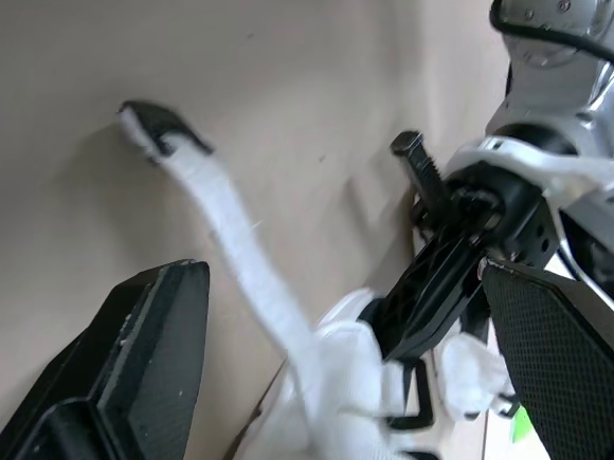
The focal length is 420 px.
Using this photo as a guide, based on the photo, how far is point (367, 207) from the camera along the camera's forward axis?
228 millimetres

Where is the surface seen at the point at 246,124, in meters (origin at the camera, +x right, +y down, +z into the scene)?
(-0.021, -0.036, 0.143)

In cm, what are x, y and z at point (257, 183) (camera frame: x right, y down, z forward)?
(-1.8, -1.7, 15.0)

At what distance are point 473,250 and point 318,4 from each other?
12.6 centimetres

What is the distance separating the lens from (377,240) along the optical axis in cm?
24.0

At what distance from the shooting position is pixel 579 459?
6.6 centimetres

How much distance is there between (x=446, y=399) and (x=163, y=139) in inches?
13.27

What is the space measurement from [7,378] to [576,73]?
24.1 centimetres

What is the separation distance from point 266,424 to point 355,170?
0.419 ft

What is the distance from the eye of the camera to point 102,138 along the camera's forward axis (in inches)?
3.93

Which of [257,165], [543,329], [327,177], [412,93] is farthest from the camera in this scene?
[412,93]

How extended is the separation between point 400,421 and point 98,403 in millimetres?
110

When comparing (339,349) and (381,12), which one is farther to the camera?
(381,12)

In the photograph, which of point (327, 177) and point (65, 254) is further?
point (327, 177)

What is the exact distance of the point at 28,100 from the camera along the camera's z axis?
0.086 m

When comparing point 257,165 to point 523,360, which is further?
point 257,165

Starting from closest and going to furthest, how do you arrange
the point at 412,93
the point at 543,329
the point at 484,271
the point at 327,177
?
the point at 543,329
the point at 484,271
the point at 327,177
the point at 412,93

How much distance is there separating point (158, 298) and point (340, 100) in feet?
0.498

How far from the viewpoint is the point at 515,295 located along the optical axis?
0.087 meters

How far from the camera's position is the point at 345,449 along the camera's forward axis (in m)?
0.125

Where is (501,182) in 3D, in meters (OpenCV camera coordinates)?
(0.086, -0.021, 0.183)

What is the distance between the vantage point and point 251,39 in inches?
5.67

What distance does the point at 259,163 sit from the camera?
15.1 cm
